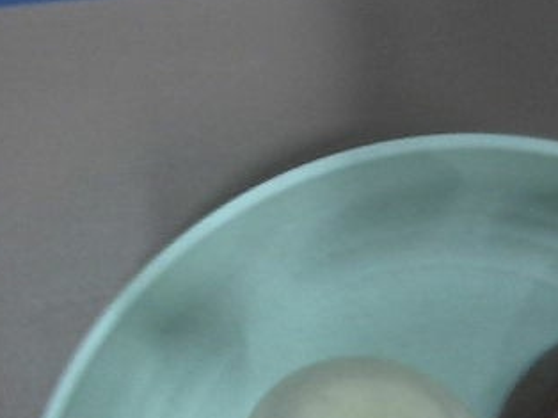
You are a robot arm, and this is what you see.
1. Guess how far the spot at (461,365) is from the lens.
~7.9 inches
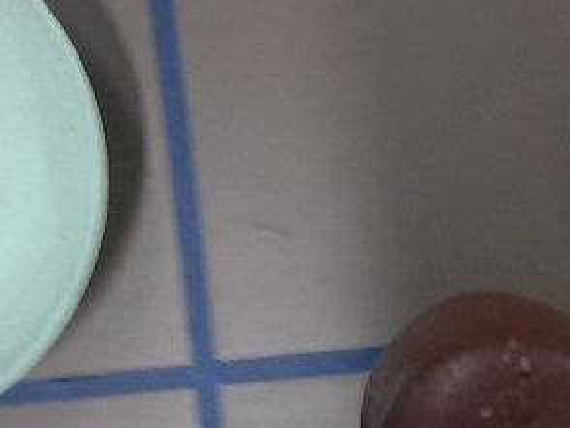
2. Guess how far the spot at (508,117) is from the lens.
~12.9 inches
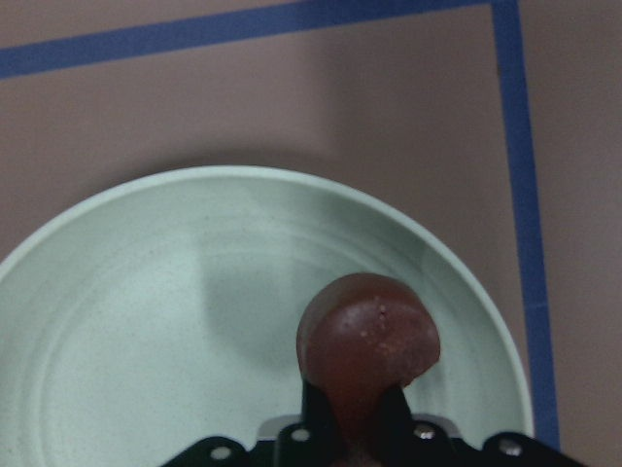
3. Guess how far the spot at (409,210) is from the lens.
~6.6 inches
